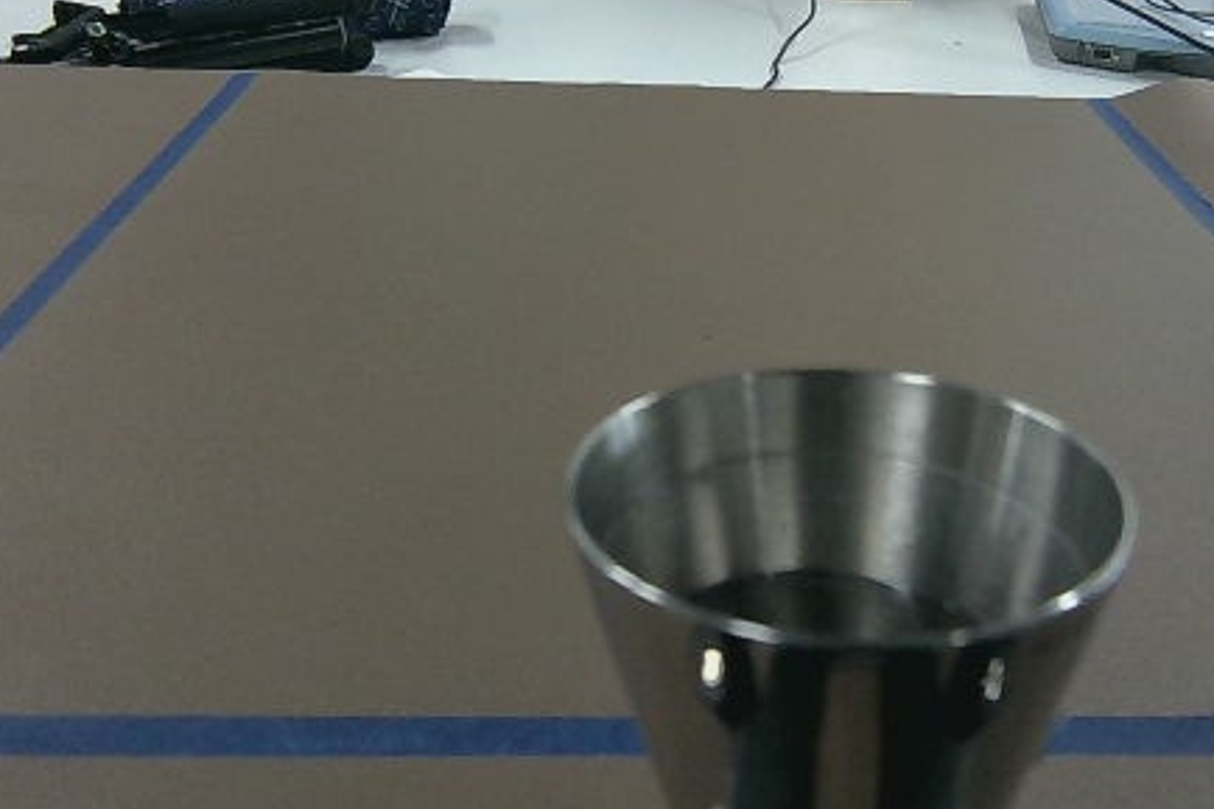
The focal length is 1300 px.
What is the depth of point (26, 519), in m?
0.304
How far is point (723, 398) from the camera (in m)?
0.202
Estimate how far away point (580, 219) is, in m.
0.476
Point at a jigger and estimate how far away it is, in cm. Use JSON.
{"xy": [851, 572], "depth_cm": 19.9}
